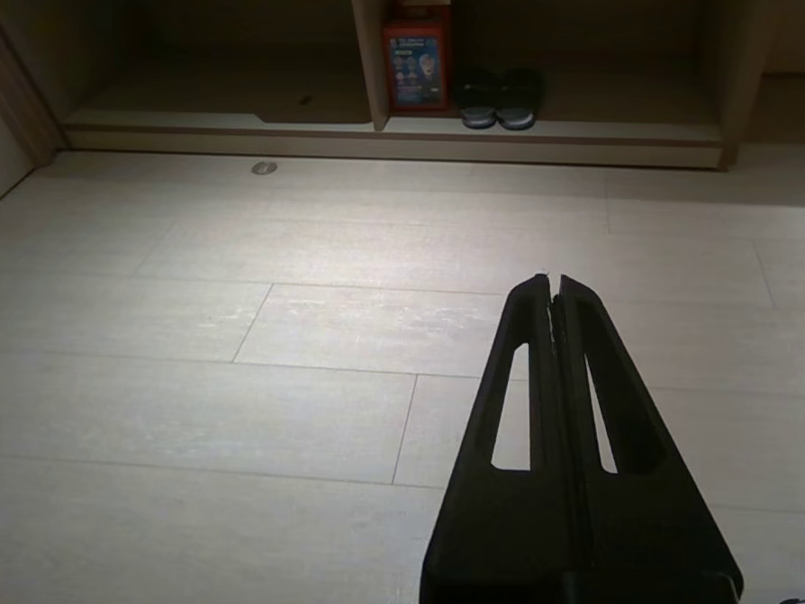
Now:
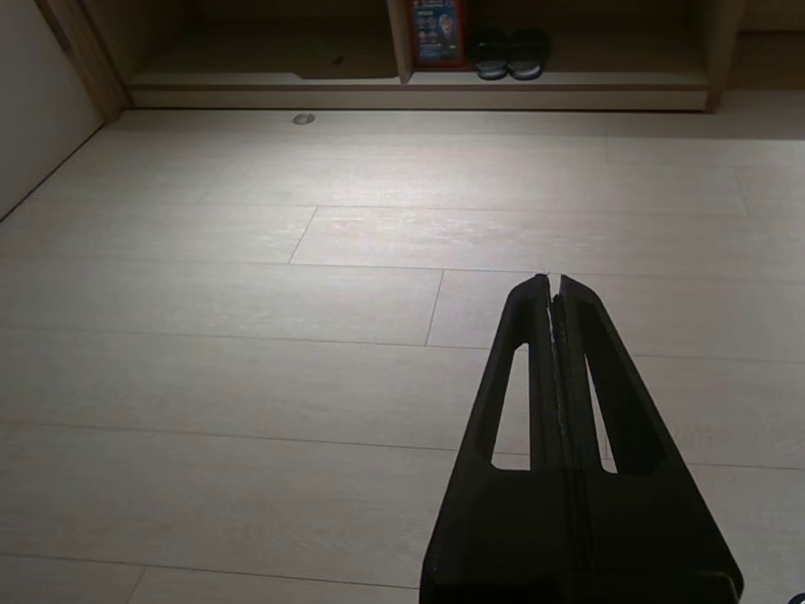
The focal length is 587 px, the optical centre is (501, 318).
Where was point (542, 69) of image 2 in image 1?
[535, 118]
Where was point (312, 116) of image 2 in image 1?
[273, 165]
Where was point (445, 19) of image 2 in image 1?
[426, 59]
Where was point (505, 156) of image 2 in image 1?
[492, 221]
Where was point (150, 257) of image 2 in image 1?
[69, 349]
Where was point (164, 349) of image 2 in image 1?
[71, 482]
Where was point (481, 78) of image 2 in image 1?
[466, 127]
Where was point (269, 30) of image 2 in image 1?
[231, 59]
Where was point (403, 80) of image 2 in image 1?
[378, 127]
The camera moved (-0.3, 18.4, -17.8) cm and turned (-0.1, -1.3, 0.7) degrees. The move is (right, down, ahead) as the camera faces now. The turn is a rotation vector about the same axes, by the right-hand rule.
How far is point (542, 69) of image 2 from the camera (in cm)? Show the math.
Same point in image 1: (535, 118)
Lens distortion: small
Without the rotation = (535, 118) rotated by (0.1, 1.3, -0.7) degrees = (546, 116)
Disparity in y = 116 - 69 = 47 px
Pixels from centre = 116 - 318 = -202 px
Depth = (focal length * move down - pixels from centre * move ahead) / disparity = (587 * 18.4 - (-202) * (-17.8)) / 47 = (10800.8 - 3595.6) / 47 = 7205.2 / 47 = 153.3 cm
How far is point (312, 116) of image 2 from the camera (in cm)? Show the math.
Same point in image 1: (273, 165)
Lens distortion: small
Without the rotation = (273, 165) rotated by (0.1, 1.3, -0.7) degrees = (286, 168)
Disparity in y = 168 - 116 = 52 px
Pixels from centre = 168 - 318 = -150 px
Depth = (focal length * move down - pixels from centre * move ahead) / disparity = (587 * 18.4 - (-150) * (-17.8)) / 52 = (10800.8 - 2670) / 52 = 8130.8 / 52 = 156.4 cm
